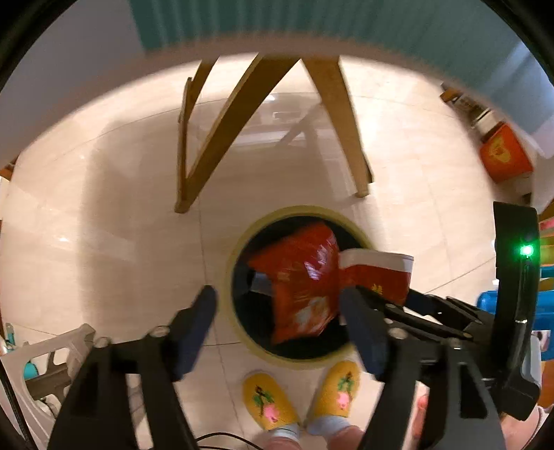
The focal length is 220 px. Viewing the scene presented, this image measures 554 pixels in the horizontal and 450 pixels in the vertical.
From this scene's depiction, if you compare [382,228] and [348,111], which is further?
[382,228]

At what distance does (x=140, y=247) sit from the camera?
1.696 ft

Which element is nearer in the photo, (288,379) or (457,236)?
(288,379)

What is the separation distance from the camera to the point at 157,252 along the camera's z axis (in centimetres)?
51.8

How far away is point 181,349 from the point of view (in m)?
0.068

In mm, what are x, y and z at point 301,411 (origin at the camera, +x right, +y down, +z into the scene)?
(69, 505, 424)

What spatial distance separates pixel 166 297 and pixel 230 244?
0.740 feet

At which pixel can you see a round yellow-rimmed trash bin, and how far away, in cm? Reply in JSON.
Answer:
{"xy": [238, 333], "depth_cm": 26.0}

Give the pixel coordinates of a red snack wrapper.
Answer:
(299, 283)

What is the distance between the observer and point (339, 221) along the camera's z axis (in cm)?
31.4

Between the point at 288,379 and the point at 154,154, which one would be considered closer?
the point at 288,379

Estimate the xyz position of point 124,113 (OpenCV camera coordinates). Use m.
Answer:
(-0.626, -0.471, 0.639)

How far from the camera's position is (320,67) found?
0.551 ft

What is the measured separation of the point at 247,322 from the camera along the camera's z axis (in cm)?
30.5

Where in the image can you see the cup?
(378, 273)

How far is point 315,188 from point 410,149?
1.464 ft

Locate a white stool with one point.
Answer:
(54,343)

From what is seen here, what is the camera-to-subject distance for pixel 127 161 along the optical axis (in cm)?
58.2

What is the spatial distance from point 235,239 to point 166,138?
42.1 centimetres

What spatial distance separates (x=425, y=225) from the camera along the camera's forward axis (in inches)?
23.14

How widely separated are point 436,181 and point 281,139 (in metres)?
0.590
